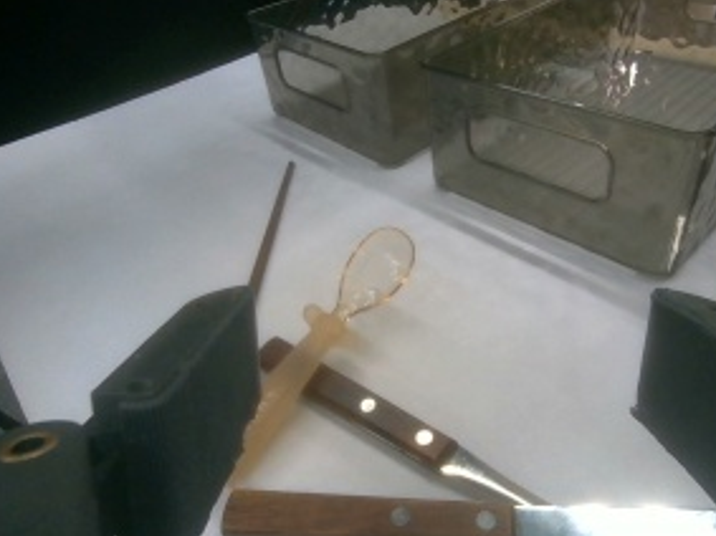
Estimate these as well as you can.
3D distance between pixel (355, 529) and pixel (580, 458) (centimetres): 8.4
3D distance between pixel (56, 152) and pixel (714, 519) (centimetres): 50.1
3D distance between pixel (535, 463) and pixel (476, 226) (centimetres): 14.7
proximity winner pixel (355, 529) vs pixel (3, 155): pixel (355, 529)
